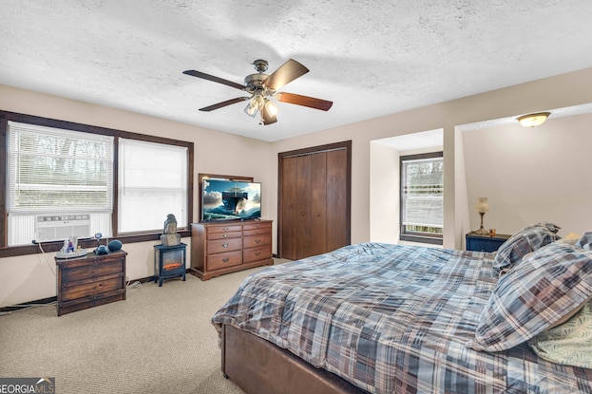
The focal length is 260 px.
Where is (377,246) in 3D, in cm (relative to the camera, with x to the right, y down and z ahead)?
(88, 53, 280)

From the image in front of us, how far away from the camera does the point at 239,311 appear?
67.2 inches

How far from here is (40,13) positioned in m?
1.78

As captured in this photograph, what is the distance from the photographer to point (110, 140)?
369cm

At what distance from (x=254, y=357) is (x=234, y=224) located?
300cm

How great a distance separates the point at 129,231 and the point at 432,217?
16.0 ft

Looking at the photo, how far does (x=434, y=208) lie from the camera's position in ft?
14.8

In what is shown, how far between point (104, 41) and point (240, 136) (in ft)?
10.2

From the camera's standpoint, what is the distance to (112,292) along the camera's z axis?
3.20 m

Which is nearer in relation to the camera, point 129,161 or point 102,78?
point 102,78

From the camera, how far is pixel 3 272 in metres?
2.97

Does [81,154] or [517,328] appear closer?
[517,328]

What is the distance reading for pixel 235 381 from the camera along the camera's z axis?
5.89ft

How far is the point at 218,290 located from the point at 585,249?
3.65 m

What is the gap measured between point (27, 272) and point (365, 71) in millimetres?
4407

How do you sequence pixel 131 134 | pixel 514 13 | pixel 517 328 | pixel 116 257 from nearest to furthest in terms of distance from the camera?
pixel 517 328 < pixel 514 13 < pixel 116 257 < pixel 131 134

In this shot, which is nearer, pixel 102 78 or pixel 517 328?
pixel 517 328

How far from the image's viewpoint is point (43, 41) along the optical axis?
2098mm

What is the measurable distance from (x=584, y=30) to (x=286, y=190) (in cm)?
430

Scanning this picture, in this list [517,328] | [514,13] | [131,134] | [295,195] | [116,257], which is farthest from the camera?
[295,195]

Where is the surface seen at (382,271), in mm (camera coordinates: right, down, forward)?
(653, 557, 1967)

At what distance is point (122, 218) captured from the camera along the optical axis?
382 cm

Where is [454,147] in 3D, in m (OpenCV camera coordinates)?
(1.98, -0.62, 3.23)
